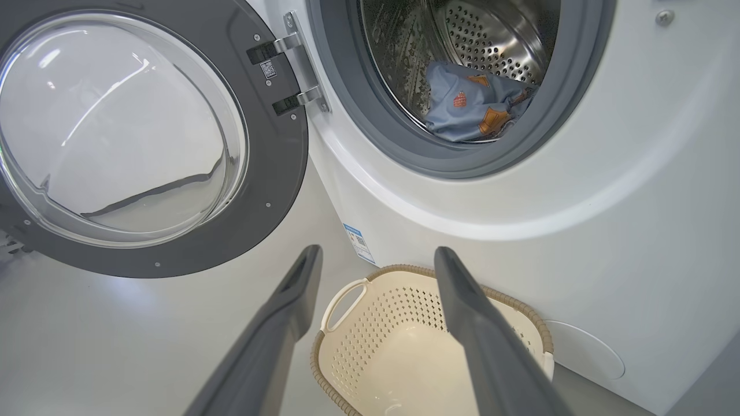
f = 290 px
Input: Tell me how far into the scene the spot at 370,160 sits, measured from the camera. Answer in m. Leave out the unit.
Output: 0.432
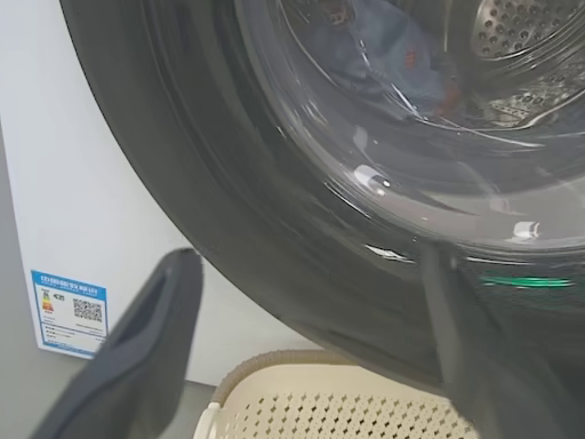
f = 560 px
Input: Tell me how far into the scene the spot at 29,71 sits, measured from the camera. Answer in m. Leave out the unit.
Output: 0.364
